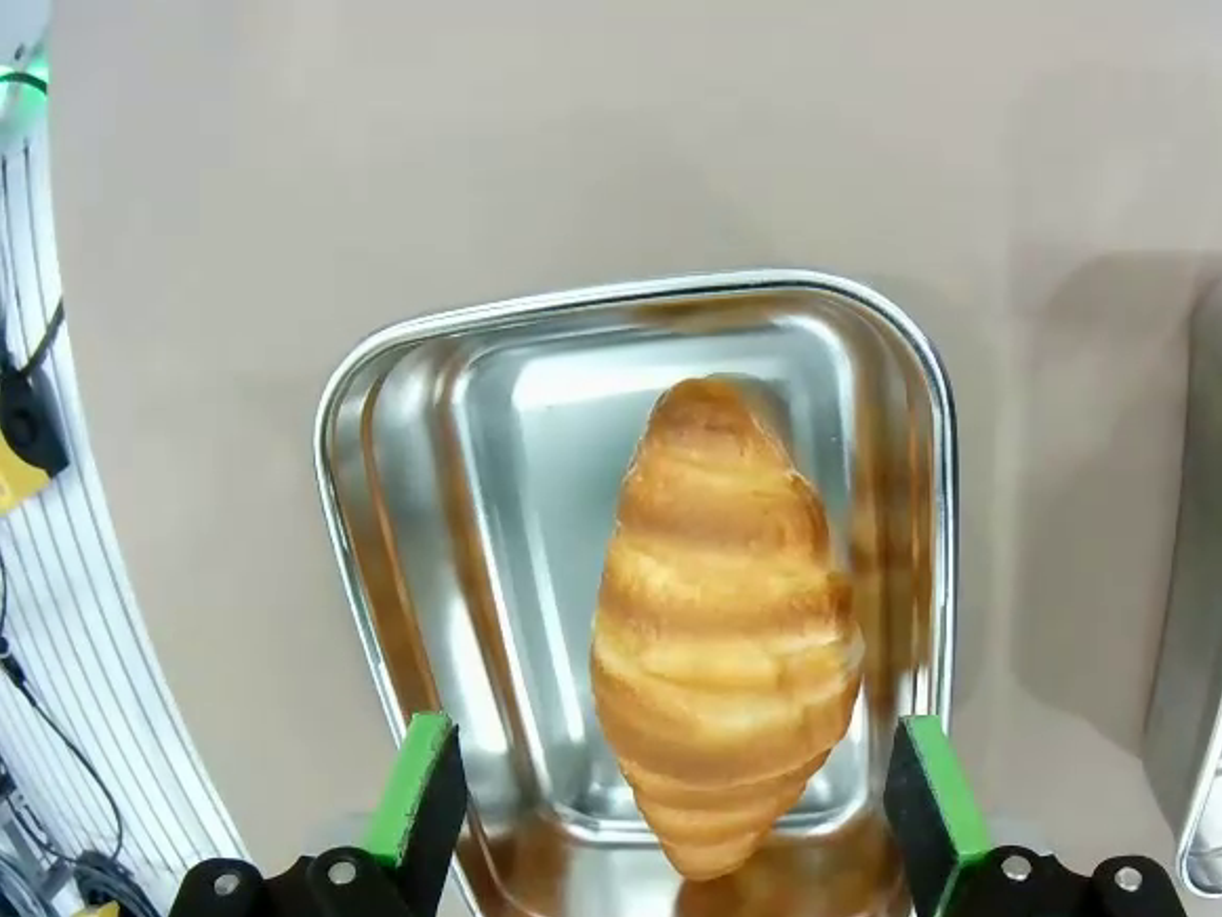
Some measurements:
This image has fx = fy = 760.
(1) Width across the bread, please. Give it in millimeters. Number only.
Solution: 64
(2) please estimate depth for the bread
Give it in millimeters. Number only.
Solution: 165
